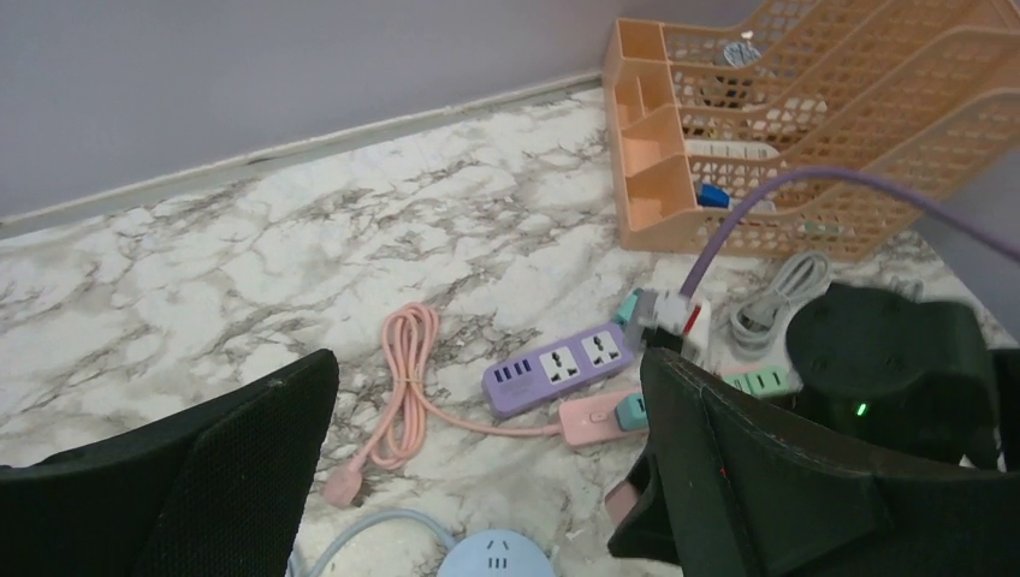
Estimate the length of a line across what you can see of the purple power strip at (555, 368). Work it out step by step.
Physical span ≈ 5.2 cm
Edges: (546, 346), (566, 393)
Span in the image = √((566 − 546)² + (393 − 346)²) = 51 px
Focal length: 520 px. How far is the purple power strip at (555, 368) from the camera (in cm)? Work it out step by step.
Distance from the camera = focal length × physical span / span in the image = 520 × 5.2 / 51 = 53.0 cm
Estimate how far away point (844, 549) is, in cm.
6.2
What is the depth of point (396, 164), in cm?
67.4
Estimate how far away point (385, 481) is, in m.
0.50
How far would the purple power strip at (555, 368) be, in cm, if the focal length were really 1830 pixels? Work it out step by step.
Distance from the camera = focal length × physical span / span in the image = 1830 × 5.2 / 51 = 186.6 cm
